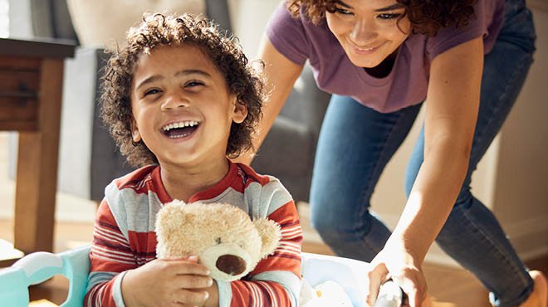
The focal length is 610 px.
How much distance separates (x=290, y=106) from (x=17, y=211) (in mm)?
943

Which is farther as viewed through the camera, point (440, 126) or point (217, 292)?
point (440, 126)

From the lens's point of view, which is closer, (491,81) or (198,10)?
(491,81)

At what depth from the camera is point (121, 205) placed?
834mm

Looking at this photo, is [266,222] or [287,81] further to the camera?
[287,81]

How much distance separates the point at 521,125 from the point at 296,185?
90cm

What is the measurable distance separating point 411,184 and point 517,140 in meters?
1.21

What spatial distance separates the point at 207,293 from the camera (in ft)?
2.34

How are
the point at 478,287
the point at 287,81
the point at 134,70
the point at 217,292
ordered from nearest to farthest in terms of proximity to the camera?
the point at 217,292
the point at 134,70
the point at 287,81
the point at 478,287

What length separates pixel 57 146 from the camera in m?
1.67

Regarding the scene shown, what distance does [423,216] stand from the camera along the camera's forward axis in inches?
32.6

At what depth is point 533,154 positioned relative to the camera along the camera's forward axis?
2.37m

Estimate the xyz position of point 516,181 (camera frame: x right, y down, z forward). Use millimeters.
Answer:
(923, 106, 2301)

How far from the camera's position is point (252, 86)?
0.94 metres

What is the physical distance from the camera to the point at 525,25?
1.20 meters

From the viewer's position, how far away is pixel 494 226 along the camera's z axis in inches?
49.9

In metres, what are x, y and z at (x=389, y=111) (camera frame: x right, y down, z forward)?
(0.23, -0.08, 1.21)

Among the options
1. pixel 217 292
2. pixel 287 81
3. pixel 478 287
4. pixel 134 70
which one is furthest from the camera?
pixel 478 287

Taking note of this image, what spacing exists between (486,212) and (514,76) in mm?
287

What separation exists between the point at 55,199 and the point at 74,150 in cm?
21

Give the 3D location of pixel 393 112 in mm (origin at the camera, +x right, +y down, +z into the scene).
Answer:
(256, -88, 1290)

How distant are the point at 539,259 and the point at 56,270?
2051 mm

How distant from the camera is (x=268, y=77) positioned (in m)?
1.14
